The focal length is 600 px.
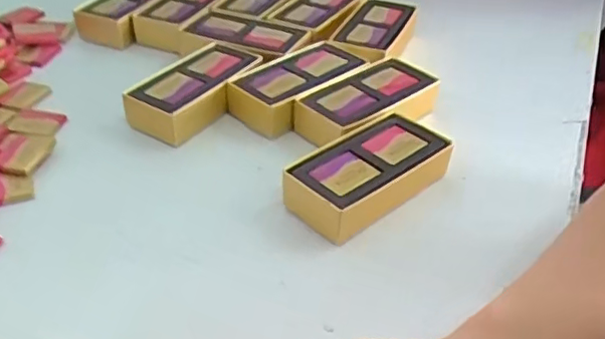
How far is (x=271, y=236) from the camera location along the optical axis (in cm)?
40.3

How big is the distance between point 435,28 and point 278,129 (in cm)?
46.1

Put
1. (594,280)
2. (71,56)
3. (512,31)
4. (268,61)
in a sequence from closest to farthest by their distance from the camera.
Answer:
(594,280), (268,61), (71,56), (512,31)

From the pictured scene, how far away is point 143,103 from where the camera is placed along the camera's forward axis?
47.0 centimetres

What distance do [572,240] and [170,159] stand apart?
28.5cm

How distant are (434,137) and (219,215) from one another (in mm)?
164

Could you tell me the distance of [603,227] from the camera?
32.0 cm

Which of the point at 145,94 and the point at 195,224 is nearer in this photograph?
the point at 195,224

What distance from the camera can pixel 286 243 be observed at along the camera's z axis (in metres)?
0.397

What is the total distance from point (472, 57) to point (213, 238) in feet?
2.017

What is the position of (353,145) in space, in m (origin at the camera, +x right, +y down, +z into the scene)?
(0.036, -0.017, 0.428)

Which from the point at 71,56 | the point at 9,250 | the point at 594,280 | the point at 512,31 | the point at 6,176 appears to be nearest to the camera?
the point at 594,280

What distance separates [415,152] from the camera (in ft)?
1.413

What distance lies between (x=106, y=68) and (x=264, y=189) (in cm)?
23.3

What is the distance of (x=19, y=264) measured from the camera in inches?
14.77

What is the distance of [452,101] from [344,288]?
65.2 cm

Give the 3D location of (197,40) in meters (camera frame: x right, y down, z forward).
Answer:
(-0.098, -0.121, 0.566)

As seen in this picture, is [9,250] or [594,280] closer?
[594,280]

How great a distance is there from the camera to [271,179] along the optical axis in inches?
17.54

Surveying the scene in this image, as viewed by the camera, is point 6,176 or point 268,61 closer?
point 6,176

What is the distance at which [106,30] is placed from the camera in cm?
59.0

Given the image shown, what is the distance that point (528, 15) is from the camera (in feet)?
2.642

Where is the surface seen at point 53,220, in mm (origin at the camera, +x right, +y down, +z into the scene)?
(-167, 34, 406)
